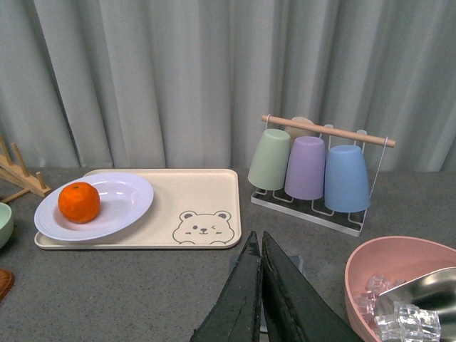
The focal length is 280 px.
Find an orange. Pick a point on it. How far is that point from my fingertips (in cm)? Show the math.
Where the fingertips would meet: at (250, 238), depth ≈ 10.0 cm
Orange: at (78, 199), depth ≈ 52.9 cm
Ahead = object depth − fingertip depth = 52.9 − 10.0 = 42.9 cm
Right of the fingertips ≈ -28.9 cm
Down from the fingertips ≈ 2.4 cm
Total distance = √(ahead² + right² + down²) = √(42.9² + (-28.9)² + 2.4²) = 51.8 cm
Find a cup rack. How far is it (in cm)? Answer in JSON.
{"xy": [349, 224], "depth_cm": 55.6}
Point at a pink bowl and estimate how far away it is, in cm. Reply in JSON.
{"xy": [407, 258], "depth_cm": 39.9}
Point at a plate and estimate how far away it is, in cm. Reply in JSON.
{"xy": [125, 192], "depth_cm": 64.7}
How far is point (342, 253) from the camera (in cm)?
50.2
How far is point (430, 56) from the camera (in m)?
0.622
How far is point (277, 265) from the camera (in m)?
0.081
